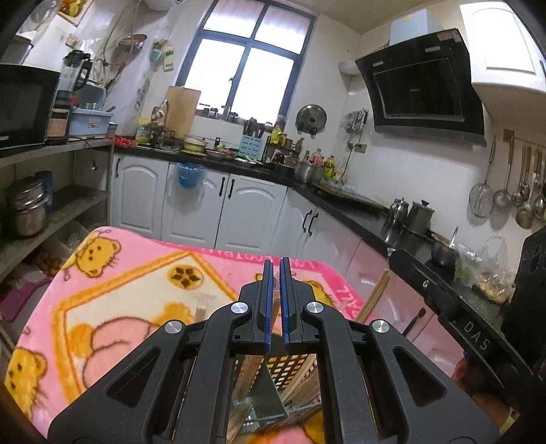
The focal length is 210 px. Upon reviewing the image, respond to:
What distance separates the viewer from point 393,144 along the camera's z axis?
125.6 centimetres

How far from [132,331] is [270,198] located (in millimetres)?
1257

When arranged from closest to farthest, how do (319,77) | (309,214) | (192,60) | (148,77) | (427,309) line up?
(427,309) < (309,214) < (148,77) < (192,60) < (319,77)

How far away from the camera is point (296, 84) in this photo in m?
1.751

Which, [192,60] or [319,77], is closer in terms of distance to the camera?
[192,60]

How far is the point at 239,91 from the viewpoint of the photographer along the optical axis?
173.0 cm

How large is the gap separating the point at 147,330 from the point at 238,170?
1.171m

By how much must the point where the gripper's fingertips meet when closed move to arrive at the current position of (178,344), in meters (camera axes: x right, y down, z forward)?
(-0.032, 0.009, -0.073)

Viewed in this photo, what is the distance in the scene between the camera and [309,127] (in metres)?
1.858

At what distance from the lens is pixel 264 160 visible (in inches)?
71.92

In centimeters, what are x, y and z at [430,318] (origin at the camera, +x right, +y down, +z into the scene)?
(40.5, 25.9, 37.8)

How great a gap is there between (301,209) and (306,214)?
82 mm

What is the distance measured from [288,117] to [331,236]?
4.575 ft

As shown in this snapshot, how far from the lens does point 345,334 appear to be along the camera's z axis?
0.205ft

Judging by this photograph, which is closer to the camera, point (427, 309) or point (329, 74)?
point (427, 309)

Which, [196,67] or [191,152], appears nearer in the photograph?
[191,152]

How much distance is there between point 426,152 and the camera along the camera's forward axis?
0.978 meters

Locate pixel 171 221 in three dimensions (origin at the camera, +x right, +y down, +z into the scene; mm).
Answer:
(-703, 28, 1345)

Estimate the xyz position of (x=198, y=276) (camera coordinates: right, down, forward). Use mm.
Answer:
(-180, 143, 477)

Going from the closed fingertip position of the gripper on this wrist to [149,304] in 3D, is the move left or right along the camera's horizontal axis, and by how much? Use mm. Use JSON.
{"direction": "left", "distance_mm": 241}

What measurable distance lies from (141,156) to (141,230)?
1.710 feet

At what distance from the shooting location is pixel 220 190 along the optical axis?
1353 mm

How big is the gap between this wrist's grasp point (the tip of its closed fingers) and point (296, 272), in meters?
0.526

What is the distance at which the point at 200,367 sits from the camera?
0.048 m

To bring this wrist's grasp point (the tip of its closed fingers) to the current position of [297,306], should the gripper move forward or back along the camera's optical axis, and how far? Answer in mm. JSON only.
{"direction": "back", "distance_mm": 50}

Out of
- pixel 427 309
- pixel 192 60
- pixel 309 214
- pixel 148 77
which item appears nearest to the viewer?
pixel 427 309

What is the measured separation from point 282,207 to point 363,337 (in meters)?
1.434
